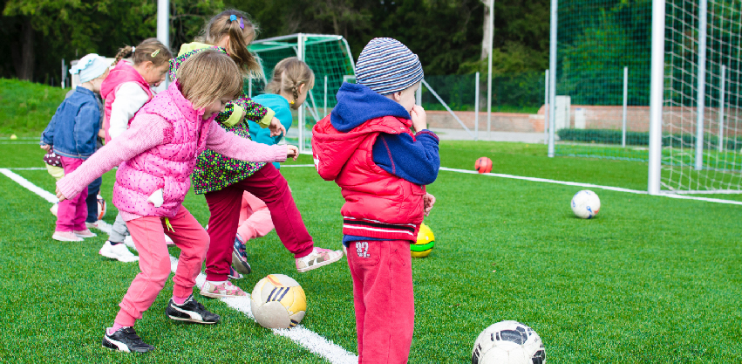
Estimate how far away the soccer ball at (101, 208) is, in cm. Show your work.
Edges: (99, 194), (100, 219)
True size ≈ 26.6 cm
Size in pixels = √((100 − 99)² + (219 − 194)²) = 25 px
Focal length ≈ 610 px
Distance = focal length × true size / size in pixels = 610 × 26.6 / 25 = 649.0 cm
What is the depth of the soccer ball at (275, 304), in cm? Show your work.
Edges: (250, 301), (306, 301)
True size ≈ 29.6 cm
Size in pixels = 306 − 250 = 56 px
Distance = focal length × true size / size in pixels = 610 × 29.6 / 56 = 322.4 cm
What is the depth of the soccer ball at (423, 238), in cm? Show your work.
Edges: (428, 226), (412, 257)
True size ≈ 26.8 cm
Size in pixels = √((428 − 412)² + (257 − 226)²) = 35 px
Distance = focal length × true size / size in pixels = 610 × 26.8 / 35 = 467.1 cm
